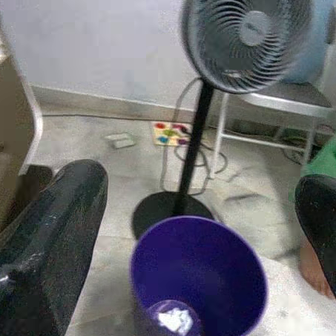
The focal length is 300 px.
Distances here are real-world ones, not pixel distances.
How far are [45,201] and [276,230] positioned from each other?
1126 millimetres

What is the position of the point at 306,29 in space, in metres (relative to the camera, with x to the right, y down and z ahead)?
(0.270, -0.270, 0.569)

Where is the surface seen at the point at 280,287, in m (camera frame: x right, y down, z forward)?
(0.348, 0.369, 0.911)

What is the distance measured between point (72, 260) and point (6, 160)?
30.9 cm

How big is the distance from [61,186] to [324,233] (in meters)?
0.073

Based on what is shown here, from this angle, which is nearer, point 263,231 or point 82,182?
point 82,182

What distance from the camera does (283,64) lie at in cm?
59.5

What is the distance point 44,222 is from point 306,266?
3.423ft

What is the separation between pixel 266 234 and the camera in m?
1.060

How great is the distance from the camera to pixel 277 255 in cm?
100.0

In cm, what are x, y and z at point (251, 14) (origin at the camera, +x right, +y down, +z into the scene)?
(15.3, -28.0, 53.5)

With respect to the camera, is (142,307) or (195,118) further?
(195,118)

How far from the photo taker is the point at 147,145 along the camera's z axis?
1.341 metres

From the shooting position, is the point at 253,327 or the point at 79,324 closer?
the point at 253,327

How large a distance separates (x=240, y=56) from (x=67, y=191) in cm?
57.8

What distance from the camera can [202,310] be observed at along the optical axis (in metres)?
0.791

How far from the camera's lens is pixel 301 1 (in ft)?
1.794

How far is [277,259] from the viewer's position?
0.990 metres

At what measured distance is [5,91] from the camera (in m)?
0.351

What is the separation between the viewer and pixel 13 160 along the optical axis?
353 millimetres

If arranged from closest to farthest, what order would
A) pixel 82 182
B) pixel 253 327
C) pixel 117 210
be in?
1. pixel 82 182
2. pixel 253 327
3. pixel 117 210

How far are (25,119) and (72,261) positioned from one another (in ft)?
1.224

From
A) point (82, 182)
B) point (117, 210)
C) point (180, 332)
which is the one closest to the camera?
point (82, 182)
